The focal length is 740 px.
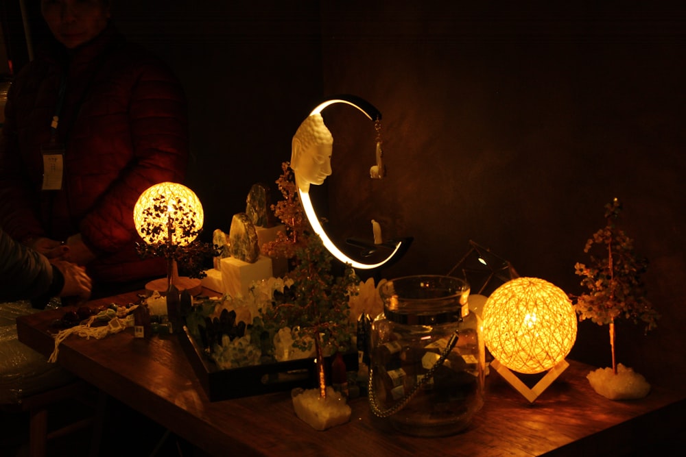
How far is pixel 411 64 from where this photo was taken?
2.74 metres

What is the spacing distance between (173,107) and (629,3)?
5.86ft

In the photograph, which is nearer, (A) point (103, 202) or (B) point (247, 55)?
(A) point (103, 202)

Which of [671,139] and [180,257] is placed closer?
[671,139]

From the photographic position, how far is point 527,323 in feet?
5.52

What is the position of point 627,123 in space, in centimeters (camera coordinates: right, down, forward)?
(74, -27, 192)

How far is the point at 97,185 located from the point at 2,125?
911 mm

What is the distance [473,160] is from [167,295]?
43.7 inches

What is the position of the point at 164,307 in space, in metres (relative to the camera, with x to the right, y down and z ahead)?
(-0.60, 0.27, 2.47)

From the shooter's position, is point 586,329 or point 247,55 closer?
point 586,329

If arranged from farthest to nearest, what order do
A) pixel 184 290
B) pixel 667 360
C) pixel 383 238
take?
pixel 383 238
pixel 184 290
pixel 667 360

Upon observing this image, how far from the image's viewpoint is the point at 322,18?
129 inches

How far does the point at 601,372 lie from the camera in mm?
1747

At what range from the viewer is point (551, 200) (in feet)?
7.18

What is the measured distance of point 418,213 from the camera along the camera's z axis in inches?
111

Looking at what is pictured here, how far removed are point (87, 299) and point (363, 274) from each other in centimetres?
100

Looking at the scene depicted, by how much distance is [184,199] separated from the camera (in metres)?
2.62

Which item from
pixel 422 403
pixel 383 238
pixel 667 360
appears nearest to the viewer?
pixel 422 403

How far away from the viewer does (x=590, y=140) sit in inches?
79.8

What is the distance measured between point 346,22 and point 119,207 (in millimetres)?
1211

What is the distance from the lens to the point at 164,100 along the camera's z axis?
2.94 m

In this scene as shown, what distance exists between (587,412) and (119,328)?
1468mm

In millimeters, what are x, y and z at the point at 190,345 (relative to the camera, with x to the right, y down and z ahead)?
(-426, 327, 2053)
